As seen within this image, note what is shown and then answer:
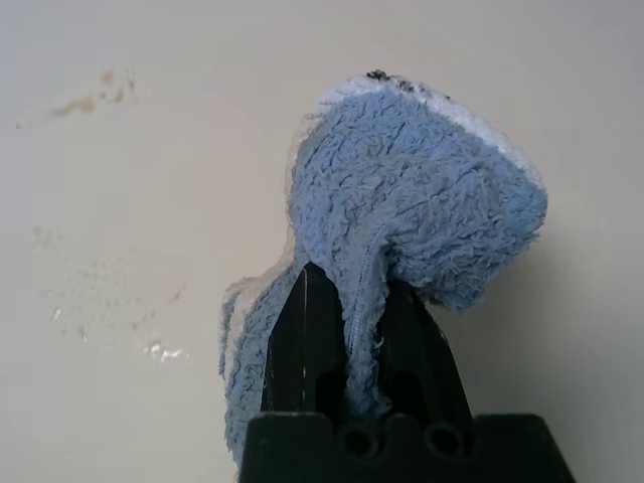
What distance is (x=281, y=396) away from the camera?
75 millimetres

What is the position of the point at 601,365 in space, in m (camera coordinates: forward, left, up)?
(0.202, -0.147, -0.064)

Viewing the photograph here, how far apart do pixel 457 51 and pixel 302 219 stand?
0.760ft

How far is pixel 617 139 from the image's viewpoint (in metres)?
0.243

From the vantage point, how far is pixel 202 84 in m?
0.294

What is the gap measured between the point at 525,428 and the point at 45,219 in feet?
0.990

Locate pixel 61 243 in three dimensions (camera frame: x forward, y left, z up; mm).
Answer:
(258, 167, -1)

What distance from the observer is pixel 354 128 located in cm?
11.2

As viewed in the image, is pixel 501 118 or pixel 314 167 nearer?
pixel 314 167

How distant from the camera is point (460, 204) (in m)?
0.104

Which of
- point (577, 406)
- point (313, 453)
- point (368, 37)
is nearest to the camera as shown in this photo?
point (313, 453)

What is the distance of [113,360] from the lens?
22.3 cm

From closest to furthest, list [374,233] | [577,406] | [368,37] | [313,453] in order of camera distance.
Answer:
[313,453]
[374,233]
[577,406]
[368,37]

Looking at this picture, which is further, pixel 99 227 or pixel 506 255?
pixel 99 227

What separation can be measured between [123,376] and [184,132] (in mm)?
165

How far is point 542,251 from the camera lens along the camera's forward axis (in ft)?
0.744

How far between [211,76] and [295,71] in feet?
0.209

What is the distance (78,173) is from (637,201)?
359 millimetres

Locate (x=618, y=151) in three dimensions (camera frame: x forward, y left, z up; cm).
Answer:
(24.0, -18.5, 5.5)

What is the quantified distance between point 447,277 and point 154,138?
24.2 cm

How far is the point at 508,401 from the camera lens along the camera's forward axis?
202mm

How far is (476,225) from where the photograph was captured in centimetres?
10.5

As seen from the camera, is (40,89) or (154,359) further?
(40,89)
